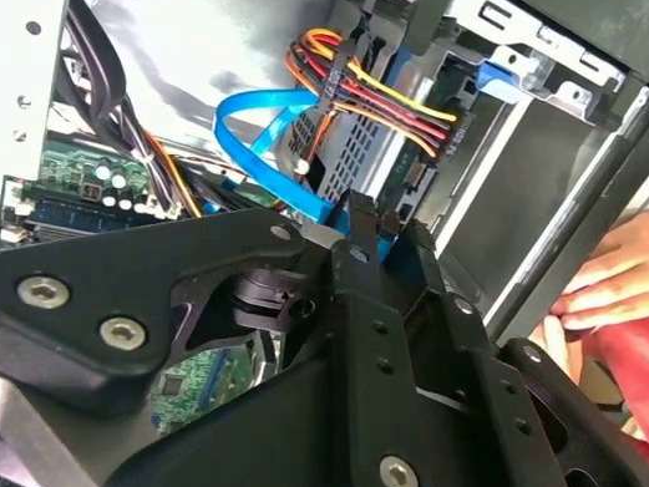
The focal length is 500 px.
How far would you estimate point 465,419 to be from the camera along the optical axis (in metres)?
0.087

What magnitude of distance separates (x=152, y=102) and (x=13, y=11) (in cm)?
18.1

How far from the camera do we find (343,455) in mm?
64

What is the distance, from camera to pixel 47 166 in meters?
0.294

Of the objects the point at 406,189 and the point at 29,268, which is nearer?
the point at 29,268

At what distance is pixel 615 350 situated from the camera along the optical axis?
0.673 m

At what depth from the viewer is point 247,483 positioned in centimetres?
6.0

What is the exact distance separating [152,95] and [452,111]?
198 millimetres

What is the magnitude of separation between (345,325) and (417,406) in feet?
0.065

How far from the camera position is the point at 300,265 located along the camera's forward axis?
0.112 m

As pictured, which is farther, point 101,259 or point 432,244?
point 432,244

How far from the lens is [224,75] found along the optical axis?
30.9cm

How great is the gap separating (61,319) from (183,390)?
0.379 m

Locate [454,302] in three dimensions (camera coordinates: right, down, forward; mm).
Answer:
(33, 15, 123)

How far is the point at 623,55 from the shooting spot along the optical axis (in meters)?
0.171

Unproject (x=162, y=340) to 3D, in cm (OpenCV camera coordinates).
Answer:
(-2.3, 1.4, 7.1)

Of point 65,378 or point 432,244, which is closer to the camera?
point 65,378

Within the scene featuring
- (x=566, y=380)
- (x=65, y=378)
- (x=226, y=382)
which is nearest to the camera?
(x=65, y=378)

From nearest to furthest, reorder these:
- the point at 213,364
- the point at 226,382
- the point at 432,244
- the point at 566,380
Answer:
the point at 566,380 < the point at 432,244 < the point at 226,382 < the point at 213,364

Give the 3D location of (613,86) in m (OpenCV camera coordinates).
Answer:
(0.110, -0.060, 0.185)

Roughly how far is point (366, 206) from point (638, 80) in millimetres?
122

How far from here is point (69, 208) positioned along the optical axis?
297 mm

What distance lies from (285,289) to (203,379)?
33.5 centimetres
